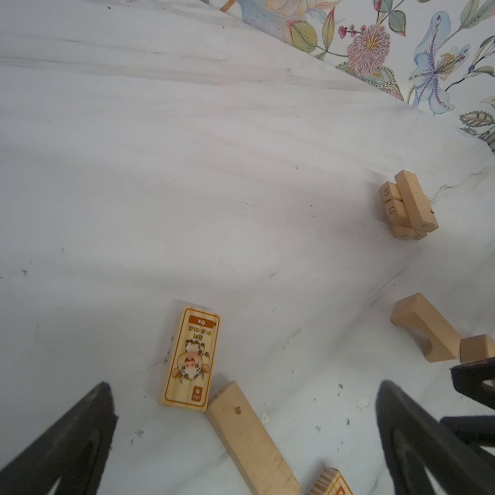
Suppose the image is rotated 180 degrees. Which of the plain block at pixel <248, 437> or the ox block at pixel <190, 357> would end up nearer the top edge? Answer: the plain block
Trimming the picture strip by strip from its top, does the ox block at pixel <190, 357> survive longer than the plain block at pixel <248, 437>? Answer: no
